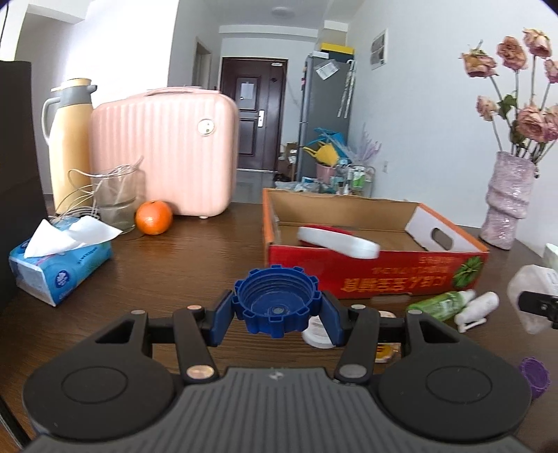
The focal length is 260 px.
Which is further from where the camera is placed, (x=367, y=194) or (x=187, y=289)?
(x=367, y=194)

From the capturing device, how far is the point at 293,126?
14.378 ft

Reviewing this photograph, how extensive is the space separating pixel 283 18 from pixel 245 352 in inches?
174.34

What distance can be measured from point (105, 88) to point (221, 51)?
8.134ft

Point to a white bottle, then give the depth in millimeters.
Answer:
(478, 307), 247 millimeters

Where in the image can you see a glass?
(117, 199)

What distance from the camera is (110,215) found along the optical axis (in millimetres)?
385

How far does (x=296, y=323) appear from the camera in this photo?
0.130m

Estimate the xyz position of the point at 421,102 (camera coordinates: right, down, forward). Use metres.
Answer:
(0.854, -0.779, 1.246)

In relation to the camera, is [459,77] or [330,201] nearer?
[330,201]

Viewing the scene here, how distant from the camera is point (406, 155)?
1.483 metres

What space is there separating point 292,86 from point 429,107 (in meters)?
3.502

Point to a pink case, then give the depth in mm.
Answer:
[164, 150], 418 mm

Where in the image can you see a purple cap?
[535, 376]

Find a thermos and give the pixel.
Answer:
(68, 139)

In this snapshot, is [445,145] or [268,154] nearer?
[445,145]

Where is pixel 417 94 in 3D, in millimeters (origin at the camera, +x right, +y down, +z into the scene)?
(862, -851, 1276)

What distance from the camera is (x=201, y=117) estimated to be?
1.308 feet

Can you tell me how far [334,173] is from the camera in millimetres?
2325

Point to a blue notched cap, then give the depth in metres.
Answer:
(276, 300), 0.148 metres

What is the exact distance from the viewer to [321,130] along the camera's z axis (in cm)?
257.1

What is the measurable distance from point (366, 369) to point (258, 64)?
4883mm

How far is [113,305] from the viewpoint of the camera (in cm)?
24.4
